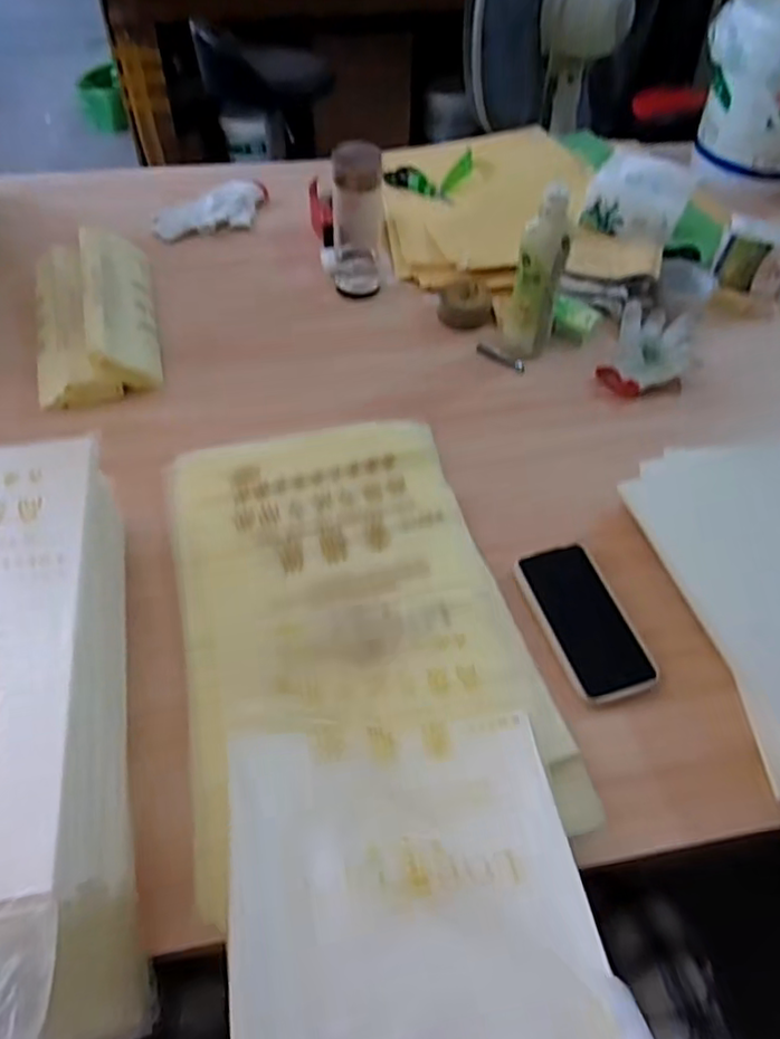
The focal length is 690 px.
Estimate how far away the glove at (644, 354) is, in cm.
92.6
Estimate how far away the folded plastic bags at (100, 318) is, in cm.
93.4
